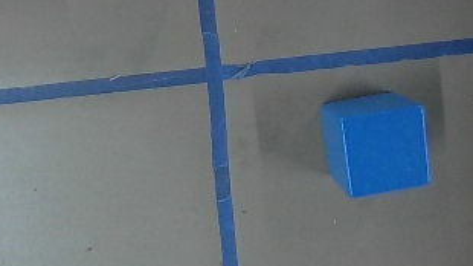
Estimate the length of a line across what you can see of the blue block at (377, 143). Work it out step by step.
Real size ≈ 6.0 cm
Endpoints: (369, 97), (386, 191)
Size in the image = sqrt((386 - 369)^2 + (191 - 97)^2) = 96 px
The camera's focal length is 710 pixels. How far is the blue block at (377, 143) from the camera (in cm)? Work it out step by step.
Depth = focal length * real size / size in the image = 710 * 6.0 / 96 = 44.4 cm
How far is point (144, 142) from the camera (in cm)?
46.4
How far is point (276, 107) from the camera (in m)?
0.459
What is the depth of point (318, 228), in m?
0.474
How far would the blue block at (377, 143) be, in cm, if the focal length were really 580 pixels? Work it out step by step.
Depth = focal length * real size / size in the image = 580 * 6.0 / 96 = 36.2 cm
